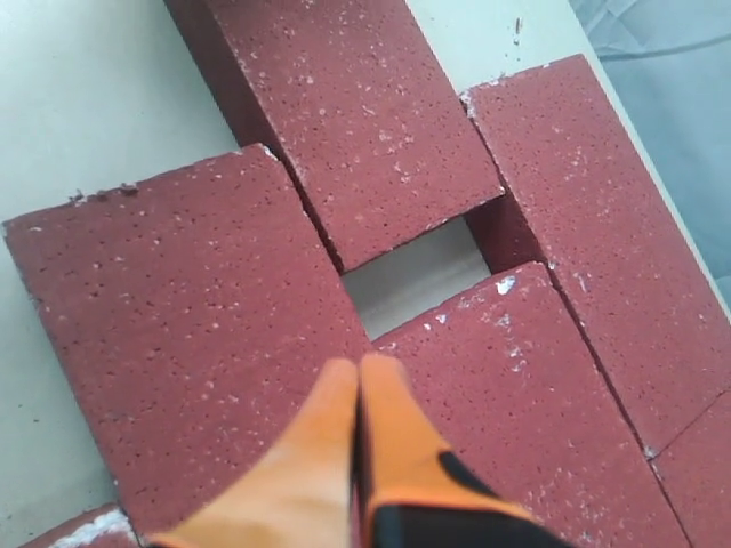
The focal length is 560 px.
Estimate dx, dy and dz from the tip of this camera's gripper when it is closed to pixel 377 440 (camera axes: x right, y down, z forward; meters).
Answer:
(0.002, -0.004, -0.036)

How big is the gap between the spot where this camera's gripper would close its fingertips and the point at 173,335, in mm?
140

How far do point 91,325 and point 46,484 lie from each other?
0.077m

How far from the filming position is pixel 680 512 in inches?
12.32

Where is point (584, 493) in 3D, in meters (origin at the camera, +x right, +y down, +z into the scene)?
(0.113, 0.125, 0.292)

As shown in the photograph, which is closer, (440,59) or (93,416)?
(93,416)

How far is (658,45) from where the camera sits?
46.9cm

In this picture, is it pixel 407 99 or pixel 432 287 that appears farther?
pixel 432 287

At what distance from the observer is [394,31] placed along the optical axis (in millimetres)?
324

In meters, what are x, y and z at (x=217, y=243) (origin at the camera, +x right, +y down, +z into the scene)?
(-0.066, -0.003, 0.253)

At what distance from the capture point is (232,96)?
0.978ft

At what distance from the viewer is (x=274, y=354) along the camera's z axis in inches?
9.88

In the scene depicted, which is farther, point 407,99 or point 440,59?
point 440,59

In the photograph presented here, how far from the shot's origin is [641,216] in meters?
0.366

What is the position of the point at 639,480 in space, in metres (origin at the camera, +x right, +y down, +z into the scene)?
(0.149, 0.125, 0.308)

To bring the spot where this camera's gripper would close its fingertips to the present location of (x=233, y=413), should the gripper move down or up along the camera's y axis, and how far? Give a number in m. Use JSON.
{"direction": "down", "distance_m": 0.037}

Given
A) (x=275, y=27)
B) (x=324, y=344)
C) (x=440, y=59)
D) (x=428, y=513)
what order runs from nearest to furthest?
(x=428, y=513), (x=324, y=344), (x=275, y=27), (x=440, y=59)

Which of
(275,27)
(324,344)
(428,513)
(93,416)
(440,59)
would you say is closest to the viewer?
(428,513)

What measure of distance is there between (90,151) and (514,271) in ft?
0.763

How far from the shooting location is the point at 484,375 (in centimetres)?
28.8

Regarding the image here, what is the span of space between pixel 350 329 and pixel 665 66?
14.82 inches

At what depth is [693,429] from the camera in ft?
1.095

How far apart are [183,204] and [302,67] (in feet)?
0.320

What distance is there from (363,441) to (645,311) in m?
0.303

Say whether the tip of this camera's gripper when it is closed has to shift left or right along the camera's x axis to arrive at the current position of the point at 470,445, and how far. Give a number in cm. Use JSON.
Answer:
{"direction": "right", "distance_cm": 5.2}

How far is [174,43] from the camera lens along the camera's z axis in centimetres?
32.0

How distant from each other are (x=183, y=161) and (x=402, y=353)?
15.5cm
